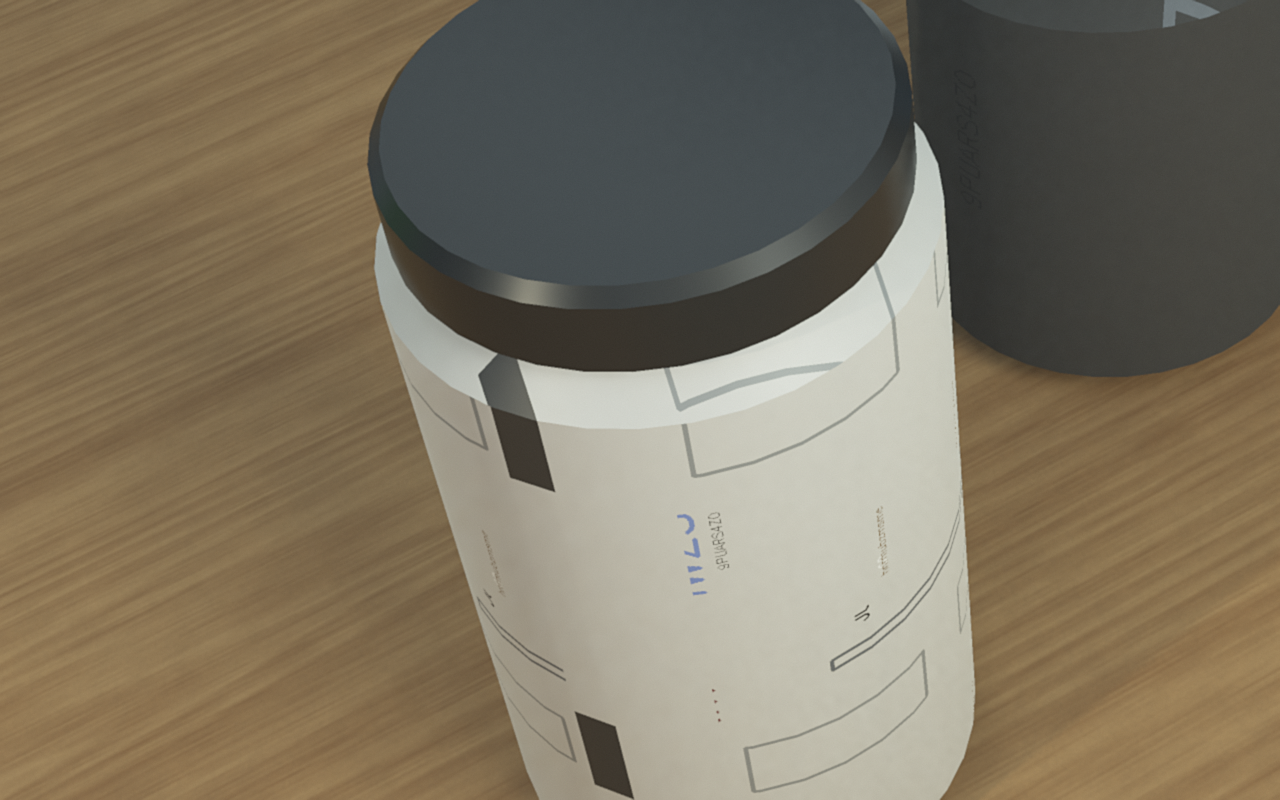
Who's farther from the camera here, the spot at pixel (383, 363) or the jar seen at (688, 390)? spot at pixel (383, 363)
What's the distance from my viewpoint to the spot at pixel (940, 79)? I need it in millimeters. 409
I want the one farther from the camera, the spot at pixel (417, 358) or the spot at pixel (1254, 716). spot at pixel (1254, 716)
